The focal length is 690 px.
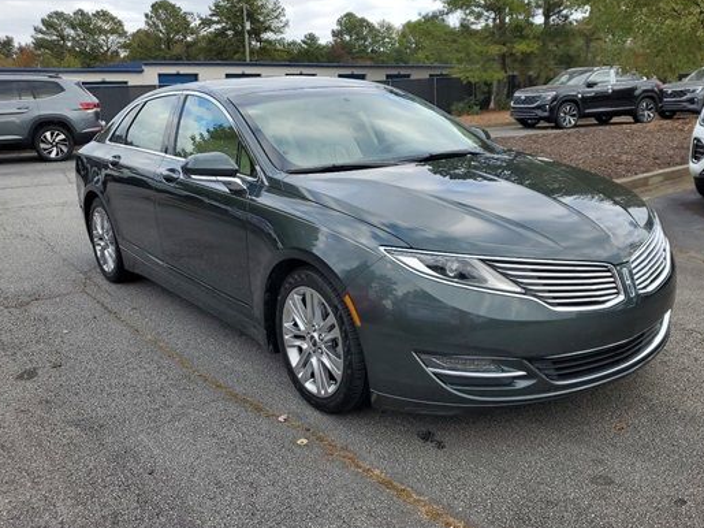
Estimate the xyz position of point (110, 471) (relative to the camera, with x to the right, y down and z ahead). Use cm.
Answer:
(-104, 89, 301)

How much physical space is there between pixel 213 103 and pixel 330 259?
1687 mm

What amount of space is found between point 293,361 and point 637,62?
1258 centimetres

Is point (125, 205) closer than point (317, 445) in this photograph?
No

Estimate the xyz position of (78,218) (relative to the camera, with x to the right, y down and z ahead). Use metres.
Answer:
(-3.30, -0.55, 8.47)

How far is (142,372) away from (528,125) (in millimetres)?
19169

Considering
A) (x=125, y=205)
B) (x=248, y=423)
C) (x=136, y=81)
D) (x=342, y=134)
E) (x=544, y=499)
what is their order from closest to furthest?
(x=544, y=499) < (x=248, y=423) < (x=342, y=134) < (x=125, y=205) < (x=136, y=81)

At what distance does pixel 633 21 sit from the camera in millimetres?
12174

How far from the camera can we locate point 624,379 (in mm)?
3294

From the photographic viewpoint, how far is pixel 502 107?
34361mm

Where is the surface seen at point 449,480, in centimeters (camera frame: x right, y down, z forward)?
(40, 89, 282)

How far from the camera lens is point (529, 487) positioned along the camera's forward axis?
2752mm

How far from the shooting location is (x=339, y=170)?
3.73 metres

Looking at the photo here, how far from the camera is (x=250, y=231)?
3.67 metres

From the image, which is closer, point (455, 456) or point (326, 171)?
point (455, 456)

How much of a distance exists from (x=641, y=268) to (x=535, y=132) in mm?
16058

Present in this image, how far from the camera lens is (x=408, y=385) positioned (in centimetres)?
296

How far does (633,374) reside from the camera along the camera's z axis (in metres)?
3.30

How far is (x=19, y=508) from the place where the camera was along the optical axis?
2779mm

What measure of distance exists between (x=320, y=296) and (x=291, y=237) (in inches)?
13.0

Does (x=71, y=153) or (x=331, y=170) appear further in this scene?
(x=71, y=153)

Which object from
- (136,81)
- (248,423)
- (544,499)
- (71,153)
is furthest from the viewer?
(136,81)

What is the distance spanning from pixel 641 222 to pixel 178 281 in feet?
9.31
